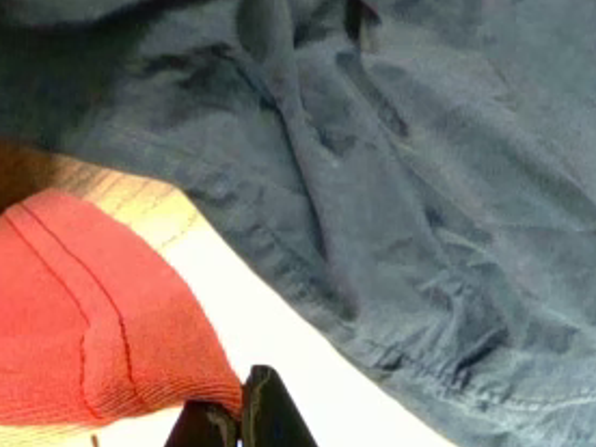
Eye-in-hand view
Given the spot at (212, 247) and the spot at (394, 126), the farther one from the lens is the spot at (212, 247).
The camera is separated from the spot at (394, 394) by 32.9 cm.
The spot at (394, 126) and the spot at (201, 150) are 7.3 cm apart.
The distance from the camera to the spot at (473, 70) is 24.1 cm.
From where the picture was taken, the spot at (359, 314) is about 29.0 cm away.
The spot at (538, 141) sits 27.2 cm from the camera.
The segment joining the spot at (538, 141) and the spot at (473, 70) has a length of 4.9 cm.
